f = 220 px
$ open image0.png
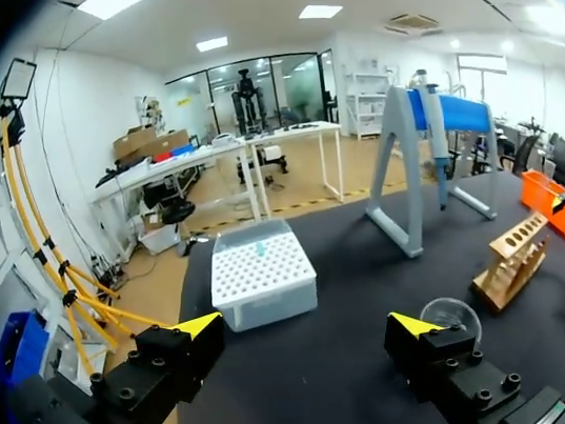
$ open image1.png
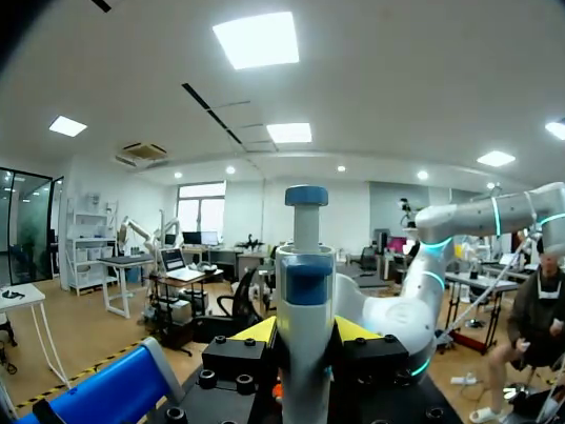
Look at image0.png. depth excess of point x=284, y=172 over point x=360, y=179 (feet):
2
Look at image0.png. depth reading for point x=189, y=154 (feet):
6
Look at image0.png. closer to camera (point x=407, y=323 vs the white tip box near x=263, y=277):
point x=407, y=323
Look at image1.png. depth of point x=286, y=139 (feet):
11
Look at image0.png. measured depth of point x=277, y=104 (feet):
18
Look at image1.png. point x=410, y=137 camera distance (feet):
9
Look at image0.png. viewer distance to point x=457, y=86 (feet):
7
